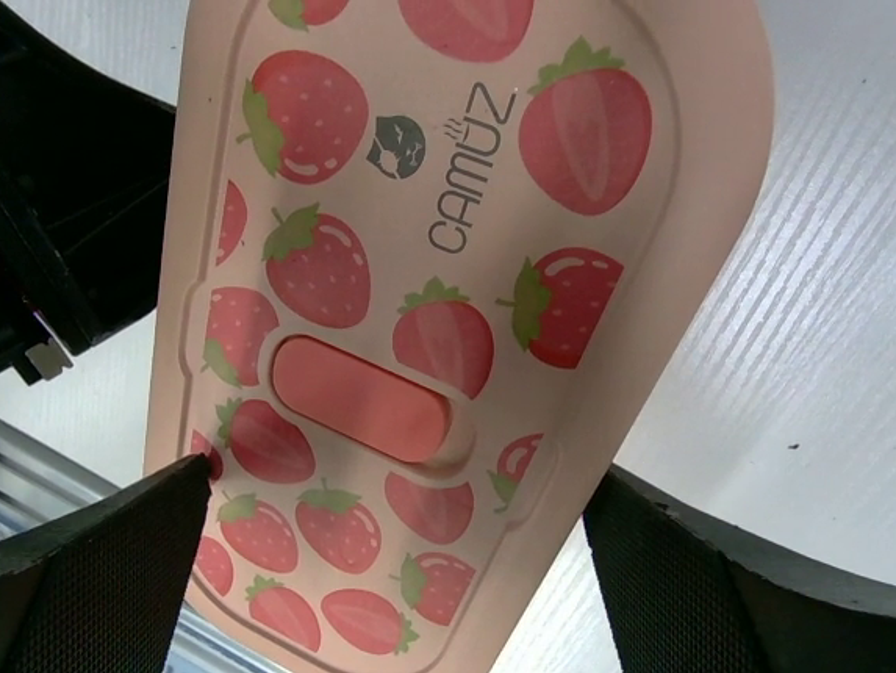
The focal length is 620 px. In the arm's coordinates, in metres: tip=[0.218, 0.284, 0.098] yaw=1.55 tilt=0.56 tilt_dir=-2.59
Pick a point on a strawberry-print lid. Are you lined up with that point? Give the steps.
Strawberry-print lid: at (444, 191)
Where the gripper would land: (389, 464)
Error right in the image ~ 0.016 m
Error up in the image ~ 0.065 m
Image right, in the arm's axes = (cos(yaw), sin(yaw)) = (cos(1.55), sin(1.55)) = (0.021, 1.000)
Image up, in the arm's axes = (-sin(yaw), cos(yaw)) = (-1.000, 0.021)
Move = error right * image right + error up * image up = 0.016 * (0.021, 1.000) + 0.065 * (-1.000, 0.021) = (-0.065, 0.017) m
Goal = tip + move = (0.218, 0.284) + (-0.065, 0.017) = (0.153, 0.301) m
Distance to move = sqrt((-0.065)**2 + 0.017**2) = 0.067 m
Lined up (within 0.02 m)? 0.067 >= 0.02, so no
